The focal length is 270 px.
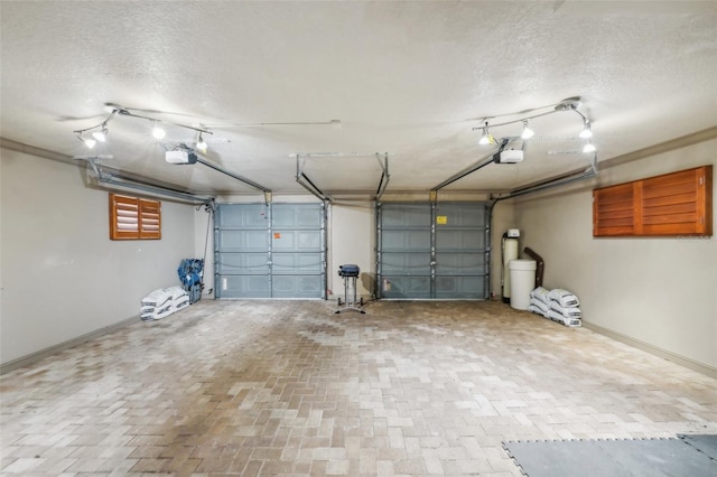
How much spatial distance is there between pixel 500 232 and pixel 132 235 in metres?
8.26

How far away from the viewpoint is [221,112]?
2.57 meters

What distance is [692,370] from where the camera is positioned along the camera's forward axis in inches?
127

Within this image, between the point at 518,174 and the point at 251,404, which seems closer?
the point at 251,404

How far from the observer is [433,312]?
5848 millimetres

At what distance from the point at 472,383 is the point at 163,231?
21.7 ft

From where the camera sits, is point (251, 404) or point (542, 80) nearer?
point (542, 80)

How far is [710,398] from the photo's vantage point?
2672 mm

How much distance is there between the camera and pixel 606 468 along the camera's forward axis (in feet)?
6.16

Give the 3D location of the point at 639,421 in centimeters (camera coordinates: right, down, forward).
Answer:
(242, 158, 235)

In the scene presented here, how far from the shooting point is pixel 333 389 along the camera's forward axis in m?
2.87

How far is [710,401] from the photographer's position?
2617 millimetres

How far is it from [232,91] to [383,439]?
9.93 feet

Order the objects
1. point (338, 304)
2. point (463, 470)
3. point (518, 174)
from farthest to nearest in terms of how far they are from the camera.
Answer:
point (338, 304) > point (518, 174) > point (463, 470)

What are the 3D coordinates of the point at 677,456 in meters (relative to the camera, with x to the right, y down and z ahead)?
(2.31, 1.58, 1.97)

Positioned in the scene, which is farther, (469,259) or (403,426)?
(469,259)

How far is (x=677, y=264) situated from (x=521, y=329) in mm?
2160

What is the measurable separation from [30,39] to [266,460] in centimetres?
305

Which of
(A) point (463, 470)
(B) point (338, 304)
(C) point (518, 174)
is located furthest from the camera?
(B) point (338, 304)

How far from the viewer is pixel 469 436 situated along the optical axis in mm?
2184

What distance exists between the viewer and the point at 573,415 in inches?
95.5

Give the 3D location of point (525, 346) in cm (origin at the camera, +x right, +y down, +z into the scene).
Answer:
(245, 158, 397)

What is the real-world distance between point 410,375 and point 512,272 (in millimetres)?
4233
